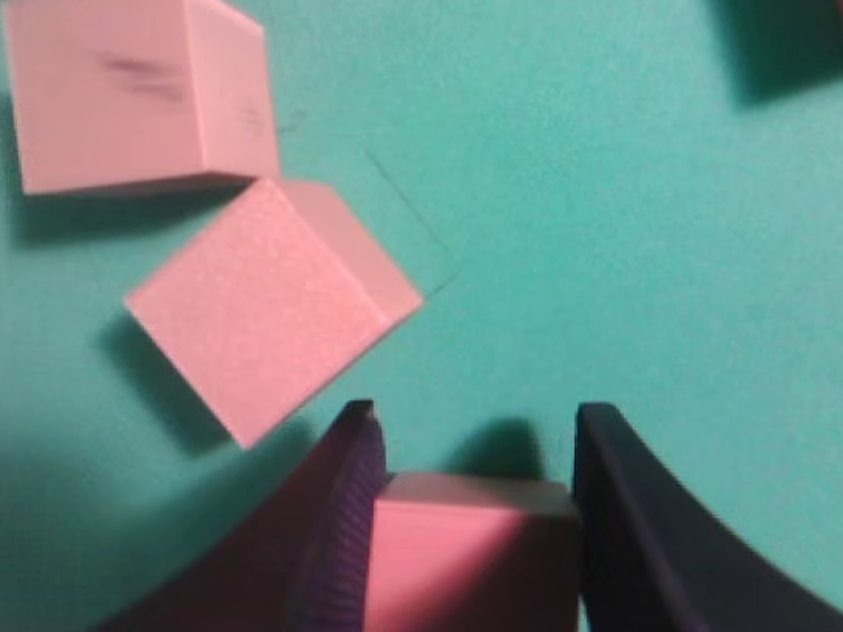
the pink cube at (284, 288) distance from lens (inches): 5
